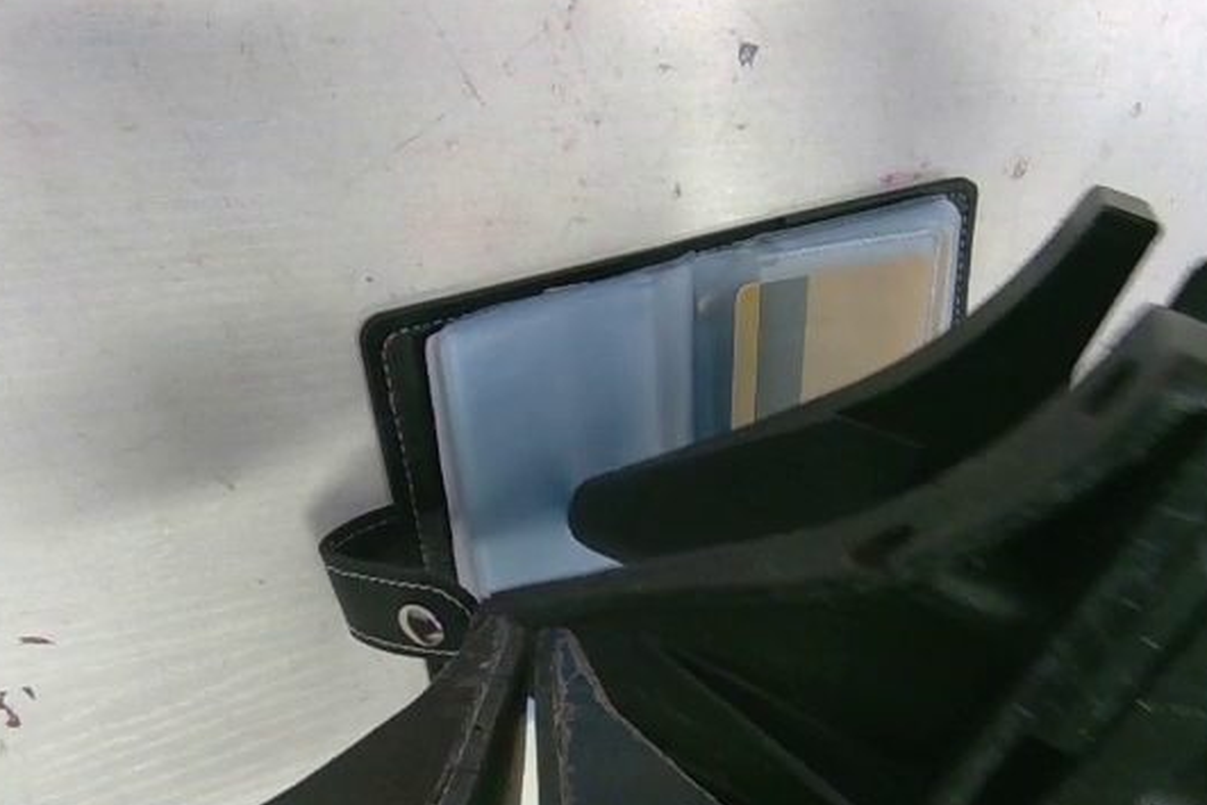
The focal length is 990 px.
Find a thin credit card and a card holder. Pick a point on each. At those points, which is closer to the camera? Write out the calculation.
Thin credit card: at (826, 326), depth ≈ 23.0 cm
Card holder: at (551, 374), depth ≈ 20.8 cm
Compare the depths: 20.8 < 23.0
Closer: card holder
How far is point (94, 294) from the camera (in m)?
0.17
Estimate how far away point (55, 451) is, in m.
0.18
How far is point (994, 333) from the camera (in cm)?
17.2
